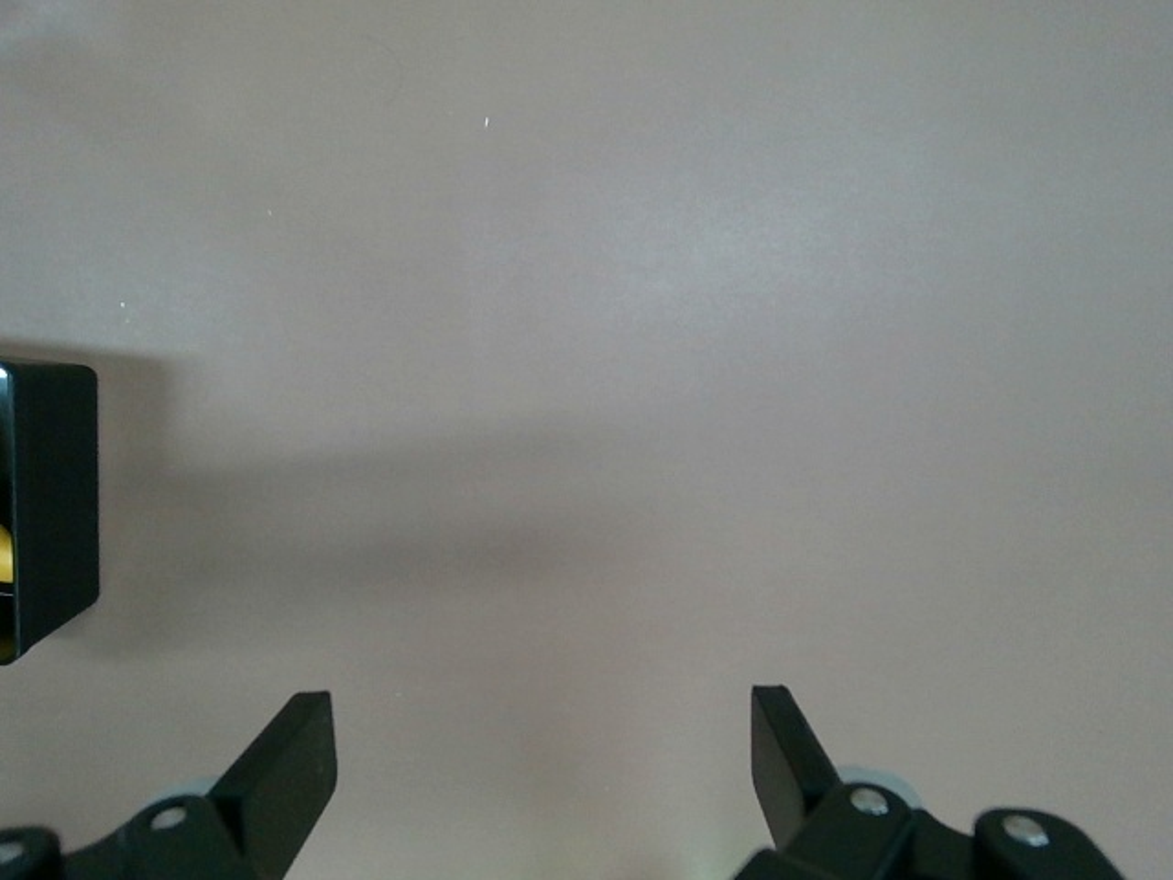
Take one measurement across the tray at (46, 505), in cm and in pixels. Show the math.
Actual size ≈ 22.3 cm
Edge pixels: (50, 363), (50, 633)
Size in pixels = 633 - 363 = 270 px
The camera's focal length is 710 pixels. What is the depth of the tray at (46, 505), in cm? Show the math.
Depth = focal length * actual size / size in pixels = 710 * 22.3 / 270 = 58.6 cm
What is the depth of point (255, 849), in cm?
11.8
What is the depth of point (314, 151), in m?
0.593
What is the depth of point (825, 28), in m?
0.566
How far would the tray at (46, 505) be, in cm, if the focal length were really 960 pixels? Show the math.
Depth = focal length * actual size / size in pixels = 960 * 22.3 / 270 = 79.3 cm
